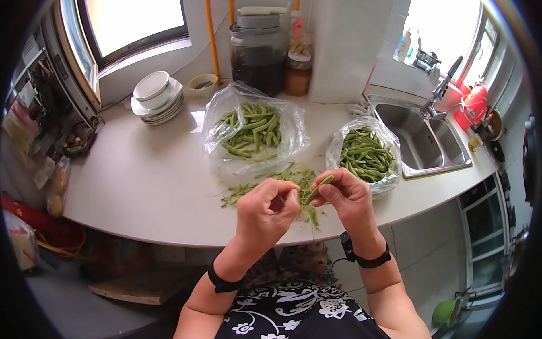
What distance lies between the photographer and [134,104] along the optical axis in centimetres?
43.2

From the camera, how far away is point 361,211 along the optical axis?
22.5 cm

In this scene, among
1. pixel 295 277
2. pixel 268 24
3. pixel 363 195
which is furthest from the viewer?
pixel 295 277

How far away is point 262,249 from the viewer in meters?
0.22

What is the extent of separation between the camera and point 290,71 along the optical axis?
49.2cm

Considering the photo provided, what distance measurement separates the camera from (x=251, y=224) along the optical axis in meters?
0.21

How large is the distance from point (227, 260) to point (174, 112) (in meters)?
0.47

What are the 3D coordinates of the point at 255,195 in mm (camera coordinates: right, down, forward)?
(-20, 33, 221)

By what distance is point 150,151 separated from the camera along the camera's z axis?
1.619 ft

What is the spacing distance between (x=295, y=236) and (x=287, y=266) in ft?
0.89

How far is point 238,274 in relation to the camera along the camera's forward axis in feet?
0.76

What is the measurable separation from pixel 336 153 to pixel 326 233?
18.0cm

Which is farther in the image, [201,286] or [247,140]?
[247,140]

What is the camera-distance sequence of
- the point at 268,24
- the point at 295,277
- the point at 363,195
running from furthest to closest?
the point at 295,277
the point at 268,24
the point at 363,195

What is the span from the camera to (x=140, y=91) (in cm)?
40.9

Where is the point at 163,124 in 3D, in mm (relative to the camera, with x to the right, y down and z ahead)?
(-370, -150, 514)

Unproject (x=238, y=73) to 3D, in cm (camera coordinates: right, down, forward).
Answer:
(-9.6, -28.2, 46.2)

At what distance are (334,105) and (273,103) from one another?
0.25 metres

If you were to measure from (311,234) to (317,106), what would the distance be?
1.346ft

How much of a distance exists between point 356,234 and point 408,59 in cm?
88.3

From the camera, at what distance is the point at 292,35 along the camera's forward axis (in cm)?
43.4

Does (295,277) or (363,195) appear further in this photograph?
(295,277)
